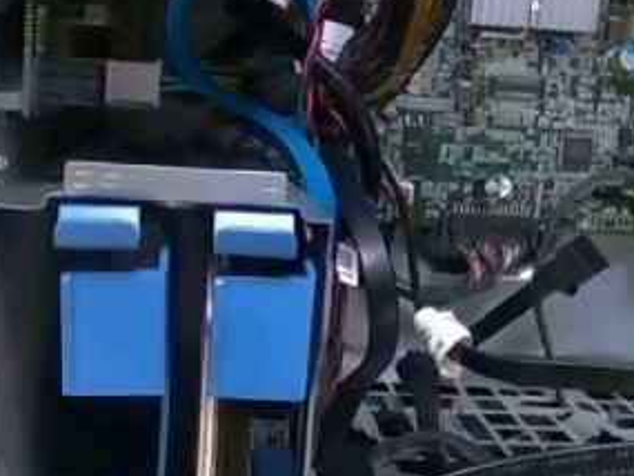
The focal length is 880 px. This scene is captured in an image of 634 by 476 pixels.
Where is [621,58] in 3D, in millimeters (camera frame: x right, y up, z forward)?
(104, 62, 309)

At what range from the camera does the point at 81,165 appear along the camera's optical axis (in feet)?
0.553

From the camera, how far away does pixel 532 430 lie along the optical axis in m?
0.301

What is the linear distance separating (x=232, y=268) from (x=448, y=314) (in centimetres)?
16.1

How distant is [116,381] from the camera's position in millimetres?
177

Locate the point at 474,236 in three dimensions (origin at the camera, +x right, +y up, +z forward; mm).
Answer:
(55, 1, 319)

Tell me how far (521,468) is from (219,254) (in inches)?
3.04

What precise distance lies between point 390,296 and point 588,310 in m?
0.159

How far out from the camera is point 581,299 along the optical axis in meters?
0.348

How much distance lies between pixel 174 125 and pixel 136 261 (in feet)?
0.218

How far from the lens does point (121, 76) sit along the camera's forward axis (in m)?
0.216

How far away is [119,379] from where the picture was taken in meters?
0.177

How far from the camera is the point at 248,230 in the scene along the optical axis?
17.1 centimetres

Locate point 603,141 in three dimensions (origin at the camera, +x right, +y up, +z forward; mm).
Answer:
(102, 35, 323)

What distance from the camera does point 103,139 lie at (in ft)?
0.714

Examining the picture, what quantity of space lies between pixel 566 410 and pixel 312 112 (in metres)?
0.157

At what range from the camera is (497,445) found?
0.288 metres

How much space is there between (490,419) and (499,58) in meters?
0.124
